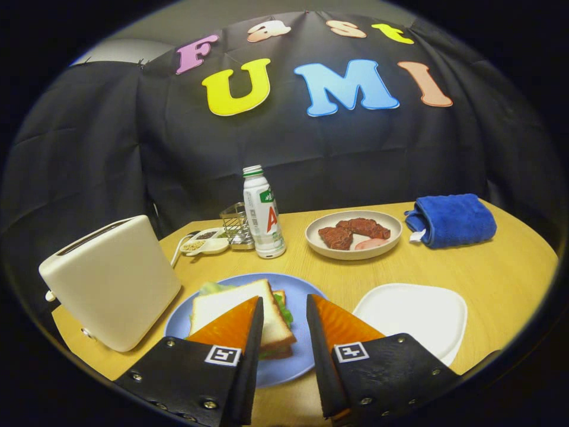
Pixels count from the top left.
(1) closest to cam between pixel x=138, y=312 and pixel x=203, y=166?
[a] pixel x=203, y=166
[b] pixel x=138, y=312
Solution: [b] pixel x=138, y=312
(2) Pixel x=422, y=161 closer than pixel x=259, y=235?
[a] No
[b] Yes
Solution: [a] No
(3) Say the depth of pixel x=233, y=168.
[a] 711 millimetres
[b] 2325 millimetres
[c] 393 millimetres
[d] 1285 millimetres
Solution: [a] 711 millimetres
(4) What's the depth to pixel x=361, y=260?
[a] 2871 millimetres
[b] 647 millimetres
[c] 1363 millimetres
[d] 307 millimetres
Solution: [d] 307 millimetres
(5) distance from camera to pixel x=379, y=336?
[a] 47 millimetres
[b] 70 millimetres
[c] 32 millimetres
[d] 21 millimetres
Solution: [b] 70 millimetres
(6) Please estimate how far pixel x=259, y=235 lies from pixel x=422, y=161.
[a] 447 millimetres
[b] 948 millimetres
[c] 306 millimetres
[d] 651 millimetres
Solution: [d] 651 millimetres
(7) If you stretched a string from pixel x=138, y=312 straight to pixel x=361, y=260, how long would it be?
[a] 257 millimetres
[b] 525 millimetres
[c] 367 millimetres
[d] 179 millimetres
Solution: [c] 367 millimetres
